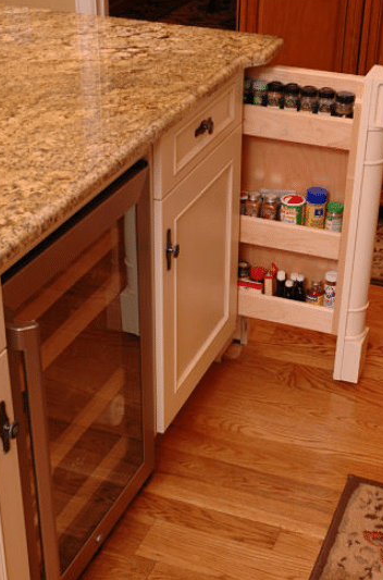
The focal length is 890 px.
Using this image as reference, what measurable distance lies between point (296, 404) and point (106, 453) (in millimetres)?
728

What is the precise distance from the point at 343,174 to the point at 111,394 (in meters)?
0.87

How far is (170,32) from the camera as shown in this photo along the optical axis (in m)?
2.24

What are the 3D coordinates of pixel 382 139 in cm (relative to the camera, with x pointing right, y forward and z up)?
(45, 210, 35)

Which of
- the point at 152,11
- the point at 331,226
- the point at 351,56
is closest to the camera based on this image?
the point at 331,226

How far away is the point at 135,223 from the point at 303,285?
2.74ft

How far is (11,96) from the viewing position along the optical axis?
1798mm

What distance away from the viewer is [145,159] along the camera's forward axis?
1.73 metres

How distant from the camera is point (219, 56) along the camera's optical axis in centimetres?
206

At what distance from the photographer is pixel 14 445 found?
140 cm

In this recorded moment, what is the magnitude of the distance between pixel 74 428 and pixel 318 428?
0.85 metres

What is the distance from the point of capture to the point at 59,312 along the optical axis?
149cm

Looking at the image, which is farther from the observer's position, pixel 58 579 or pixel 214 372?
pixel 214 372

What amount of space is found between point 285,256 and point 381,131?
48 centimetres

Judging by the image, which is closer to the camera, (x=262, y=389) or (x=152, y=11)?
(x=262, y=389)

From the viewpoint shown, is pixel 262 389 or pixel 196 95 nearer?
pixel 196 95

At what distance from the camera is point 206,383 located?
2.48m

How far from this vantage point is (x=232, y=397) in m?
2.42

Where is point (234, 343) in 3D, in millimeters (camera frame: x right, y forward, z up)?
(128, 2655, -159)

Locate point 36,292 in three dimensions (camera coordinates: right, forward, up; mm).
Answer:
(-242, 1399, -3)

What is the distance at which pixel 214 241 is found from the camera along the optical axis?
218 cm

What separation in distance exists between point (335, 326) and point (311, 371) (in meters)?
0.20

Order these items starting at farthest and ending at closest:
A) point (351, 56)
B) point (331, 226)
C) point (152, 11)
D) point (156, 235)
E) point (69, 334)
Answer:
1. point (152, 11)
2. point (351, 56)
3. point (331, 226)
4. point (156, 235)
5. point (69, 334)
